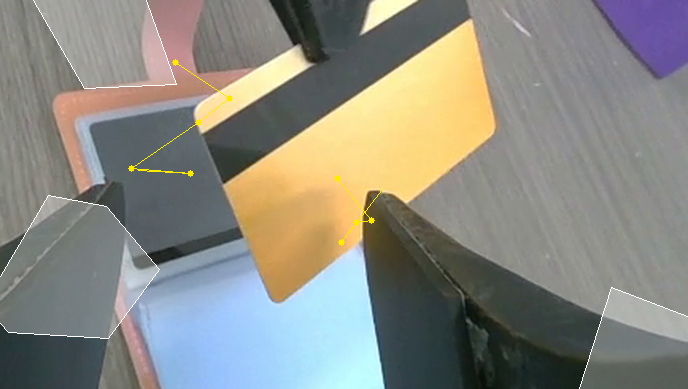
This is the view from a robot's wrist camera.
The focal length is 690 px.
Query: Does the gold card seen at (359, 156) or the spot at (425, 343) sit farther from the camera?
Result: The gold card seen at (359, 156)
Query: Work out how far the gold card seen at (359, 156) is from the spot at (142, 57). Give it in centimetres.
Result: 13 cm
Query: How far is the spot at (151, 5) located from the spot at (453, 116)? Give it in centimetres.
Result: 13 cm
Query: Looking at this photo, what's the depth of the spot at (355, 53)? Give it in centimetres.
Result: 16 cm
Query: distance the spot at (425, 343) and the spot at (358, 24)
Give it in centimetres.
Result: 8 cm
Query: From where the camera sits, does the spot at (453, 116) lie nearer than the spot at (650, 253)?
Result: Yes
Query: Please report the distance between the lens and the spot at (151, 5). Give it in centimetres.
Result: 25 cm
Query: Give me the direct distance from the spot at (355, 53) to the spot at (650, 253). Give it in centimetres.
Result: 32 cm
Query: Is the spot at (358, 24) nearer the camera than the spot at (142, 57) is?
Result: Yes
